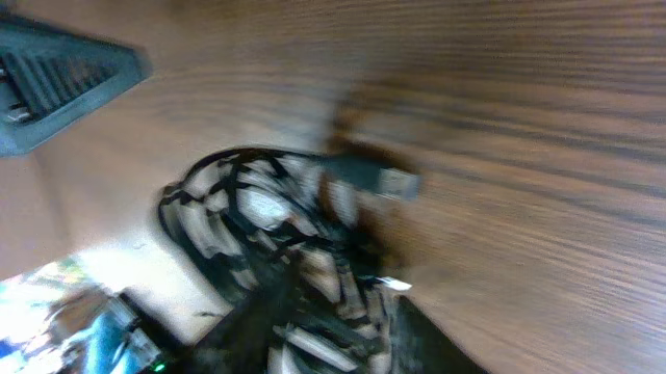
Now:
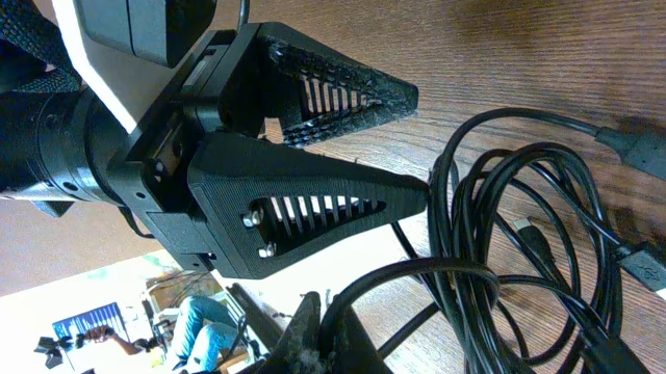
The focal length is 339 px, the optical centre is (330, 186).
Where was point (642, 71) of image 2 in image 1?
[368, 17]
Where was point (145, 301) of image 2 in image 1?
[51, 327]
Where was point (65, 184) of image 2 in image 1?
out of view
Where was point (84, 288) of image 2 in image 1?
out of view
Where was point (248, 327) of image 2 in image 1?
[138, 331]
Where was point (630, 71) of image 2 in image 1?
[361, 17]
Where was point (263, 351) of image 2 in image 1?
[154, 355]
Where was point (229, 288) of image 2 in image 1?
[120, 293]
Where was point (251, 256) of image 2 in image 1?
out of view
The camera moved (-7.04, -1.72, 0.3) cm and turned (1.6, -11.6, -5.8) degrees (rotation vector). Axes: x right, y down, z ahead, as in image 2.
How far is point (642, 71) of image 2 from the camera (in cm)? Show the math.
Same point in image 1: (368, 17)
Lens distortion: small
With the camera's turn undone = (368, 17) rotated by (-1.6, 11.6, 5.8) degrees = (456, 29)
Shift in x = 456 - 642 = -186 px
Pixels from centre = 456 - 330 = 126 px
Depth = (focal length * move right - pixels from centre * move ahead) / shift = (339 * (-7.04) - 126 * 0.3) / (-186) = (-2386.56 - 37.8) / (-186) = -2424.36 / (-186) = 13.0 cm
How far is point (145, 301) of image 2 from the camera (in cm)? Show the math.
Same point in image 1: (51, 327)
Lens distortion: small
With the camera's turn undone = (51, 327) rotated by (-1.6, 11.6, 5.8) degrees = (138, 297)
Shift in x = 138 - 145 = -7 px, too small to triangulate
Depth by eye ~ 214.4 cm
